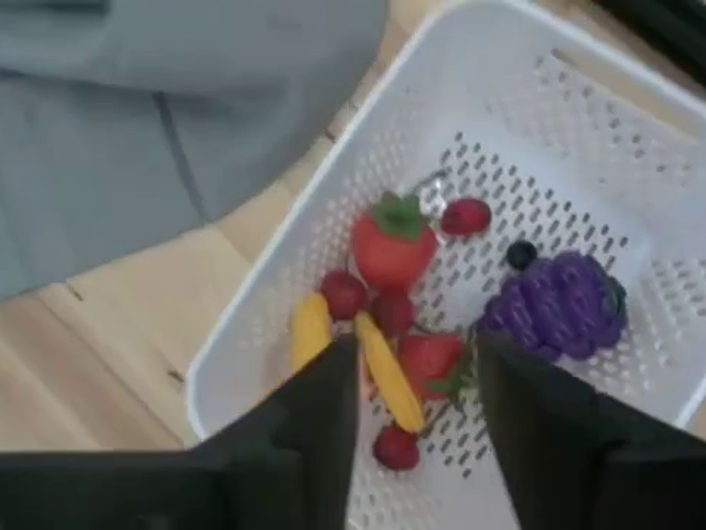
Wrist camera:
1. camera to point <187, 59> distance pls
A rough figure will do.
0.23 meters
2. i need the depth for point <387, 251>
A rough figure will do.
0.22 meters
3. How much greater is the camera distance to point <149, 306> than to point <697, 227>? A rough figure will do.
0.08 meters
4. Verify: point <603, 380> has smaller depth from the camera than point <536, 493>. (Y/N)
N
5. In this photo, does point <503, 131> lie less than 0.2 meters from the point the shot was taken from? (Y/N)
N
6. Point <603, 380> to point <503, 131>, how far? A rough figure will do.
0.13 meters
